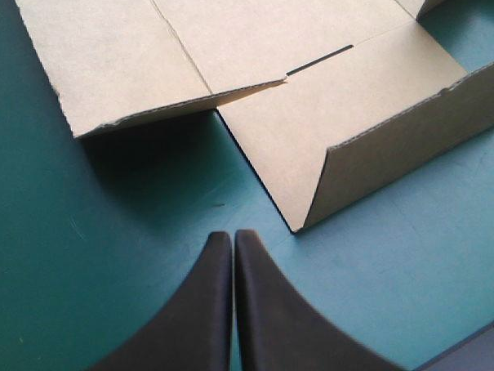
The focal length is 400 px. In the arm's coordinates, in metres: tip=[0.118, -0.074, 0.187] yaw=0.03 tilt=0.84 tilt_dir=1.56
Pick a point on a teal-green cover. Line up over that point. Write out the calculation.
Teal-green cover: at (70, 289)
Going straight down, the gripper lands at: (225, 310)
Offset right in the picture ≈ -0.088 m
Offset up in the picture ≈ 0.014 m
Picture right, in the arm's axes = (cos(yaw), sin(yaw)) = (cos(0.03), sin(0.03)) = (1.000, 0.030)
Picture up, in the arm's axes = (-sin(yaw), cos(yaw)) = (-0.030, 1.000)
Move = offset right · picture right + offset up · picture up = -0.088 · (1.000, 0.030) + 0.014 · (-0.030, 1.000) = (-0.088, 0.011) m
Target = tip + move = (0.118, -0.074) + (-0.088, 0.011) = (0.030, -0.063) m
Distance to move = √((-0.088)² + 0.011²) = 0.089 m
Already lined up (within 0.02 m)? 0.089 ≥ 0.02, so no
